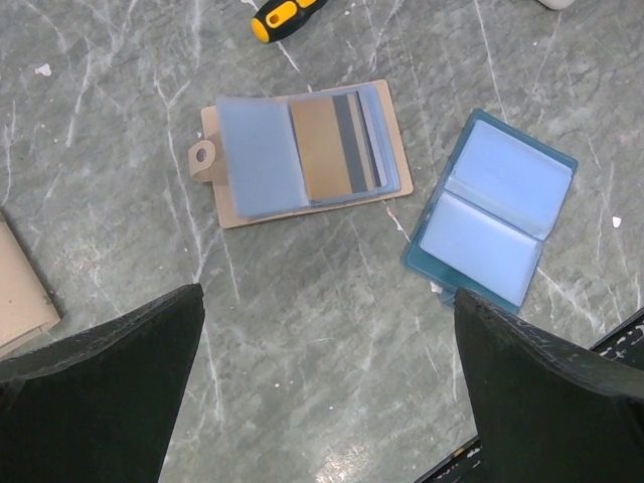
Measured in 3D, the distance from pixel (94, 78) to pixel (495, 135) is 34.0cm.
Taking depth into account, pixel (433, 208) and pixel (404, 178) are 3.5cm apart.
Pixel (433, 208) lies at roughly 35.0cm from the camera.
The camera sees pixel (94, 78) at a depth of 36.6cm.
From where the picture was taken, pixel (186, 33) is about 37.9cm away.
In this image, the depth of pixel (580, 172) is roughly 37.7cm.
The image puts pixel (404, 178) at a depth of 36.0cm.
